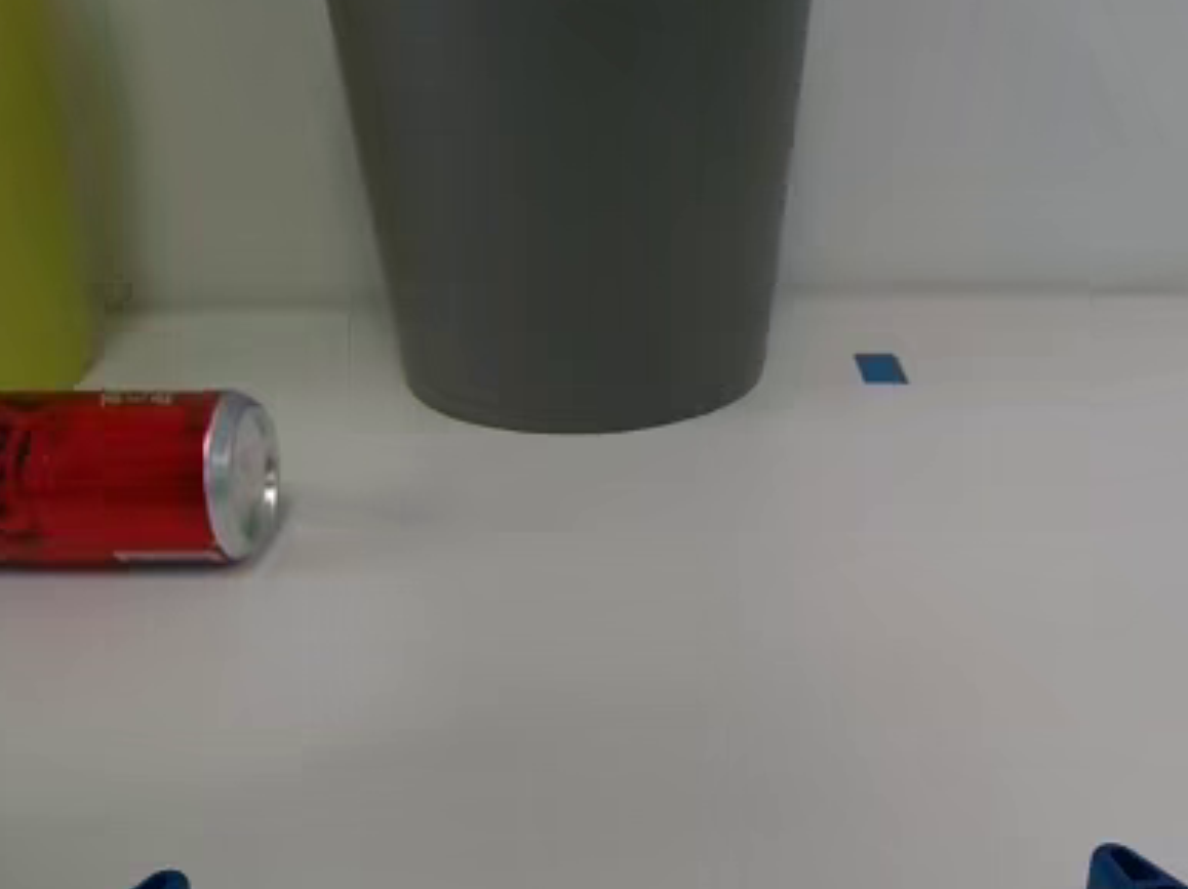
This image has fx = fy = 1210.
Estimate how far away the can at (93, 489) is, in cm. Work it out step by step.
Real size ~ 5.2 cm
Edges: (93, 392), (93, 564)
Size in pixels = 564 - 392 = 172 px
Depth = focal length * real size / size in pixels = 1210 * 5.2 / 172 = 36.6 cm
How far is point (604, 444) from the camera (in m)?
0.46
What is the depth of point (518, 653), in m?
0.34
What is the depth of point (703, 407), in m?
0.49
